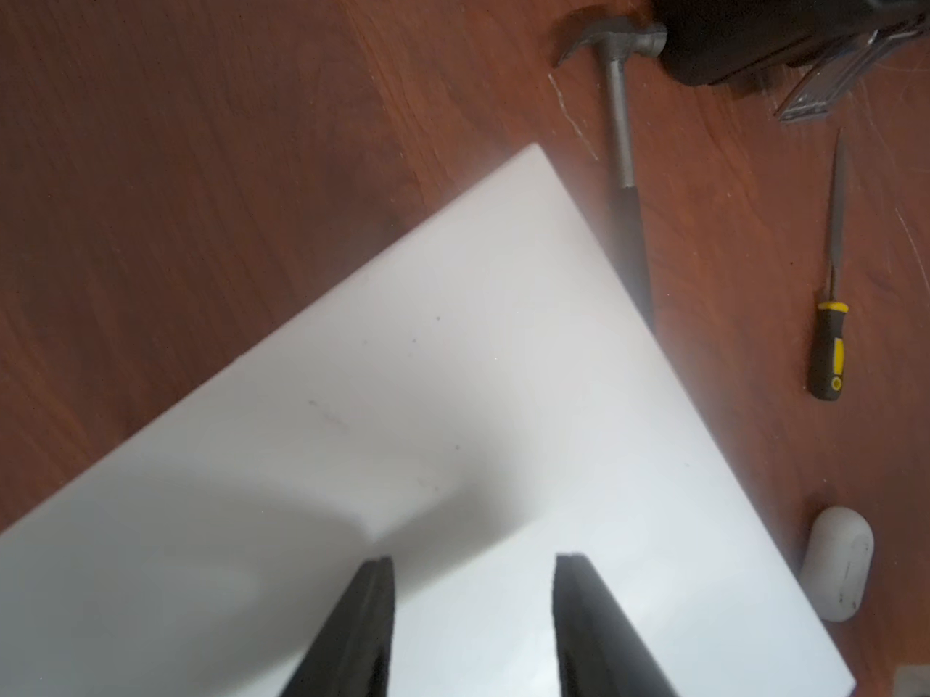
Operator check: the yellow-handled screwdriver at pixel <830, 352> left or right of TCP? Right.
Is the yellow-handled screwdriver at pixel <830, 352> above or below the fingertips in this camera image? Above.
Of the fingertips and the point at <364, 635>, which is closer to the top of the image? The fingertips.
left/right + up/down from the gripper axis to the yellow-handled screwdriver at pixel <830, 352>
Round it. Right by 23 centimeters / down by 9 centimeters.
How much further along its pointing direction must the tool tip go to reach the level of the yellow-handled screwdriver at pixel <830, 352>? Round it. 21 centimeters.
